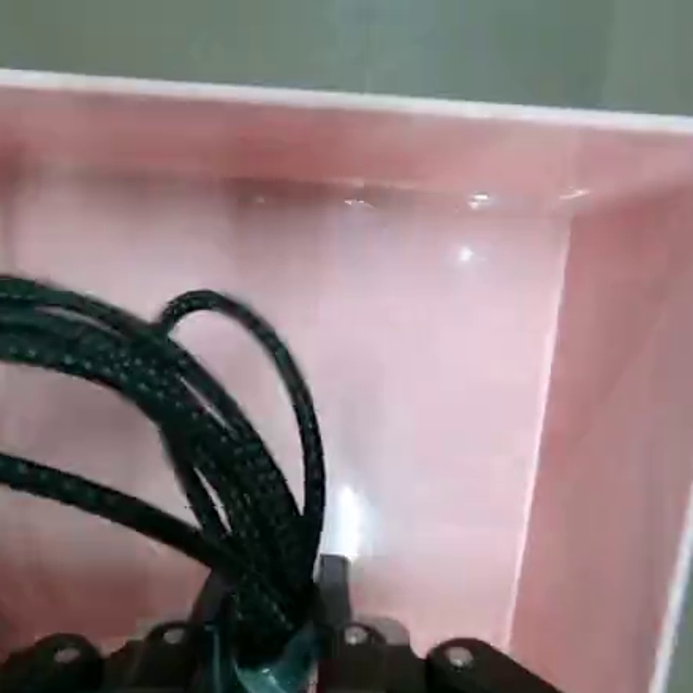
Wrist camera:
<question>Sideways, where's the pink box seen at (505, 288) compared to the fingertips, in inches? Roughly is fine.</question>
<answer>It comes to 3 in to the right.</answer>
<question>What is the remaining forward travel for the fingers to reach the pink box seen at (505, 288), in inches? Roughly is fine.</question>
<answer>4 in in the pointing direction.</answer>
